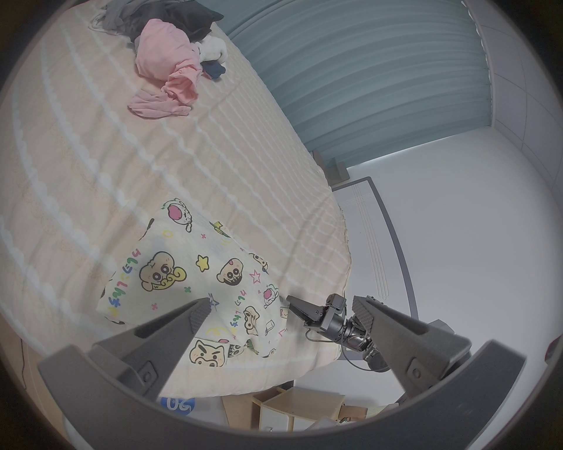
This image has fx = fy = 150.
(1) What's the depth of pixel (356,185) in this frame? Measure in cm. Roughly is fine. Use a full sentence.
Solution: From the lens, pixel (356,185) is about 141 cm away.
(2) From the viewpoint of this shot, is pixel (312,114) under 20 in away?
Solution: No.
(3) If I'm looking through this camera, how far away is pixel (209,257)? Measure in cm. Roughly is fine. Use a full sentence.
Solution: From the viewpoint of this photo, pixel (209,257) is 20 cm away.
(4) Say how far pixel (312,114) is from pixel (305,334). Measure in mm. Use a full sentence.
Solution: Pixel (312,114) and pixel (305,334) are 1624 mm apart.
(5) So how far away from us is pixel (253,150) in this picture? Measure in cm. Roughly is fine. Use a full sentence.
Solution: In this image, the depth of pixel (253,150) is roughly 47 cm.
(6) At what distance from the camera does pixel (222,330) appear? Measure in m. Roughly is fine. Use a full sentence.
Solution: Along the camera's viewing axis, pixel (222,330) is 0.17 m out.
